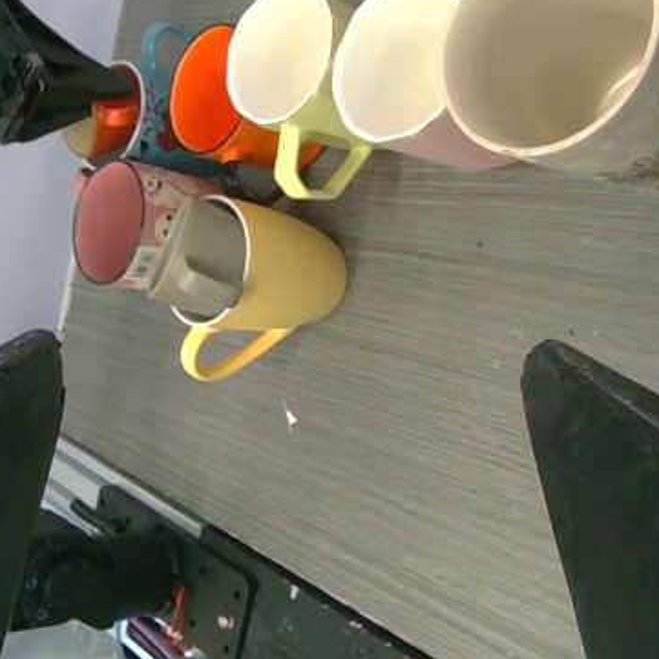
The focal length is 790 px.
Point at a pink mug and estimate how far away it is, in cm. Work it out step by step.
Position in the image: (135, 196)
Opposite edges: (125, 287), (156, 167)
Apparent span = √((156 − 125)² + (287 − 167)²) = 124 px
Actual span ≈ 8.1 cm
Distance from the camera = focal length × actual span ÷ apparent span = 790 × 8.1 ÷ 124 = 51.6 cm
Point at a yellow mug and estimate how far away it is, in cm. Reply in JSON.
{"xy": [296, 265], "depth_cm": 48.5}
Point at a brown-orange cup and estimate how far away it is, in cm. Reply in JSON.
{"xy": [216, 134], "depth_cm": 52.5}
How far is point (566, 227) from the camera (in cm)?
42.9
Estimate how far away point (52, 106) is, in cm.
50.3
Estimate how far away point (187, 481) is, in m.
0.62
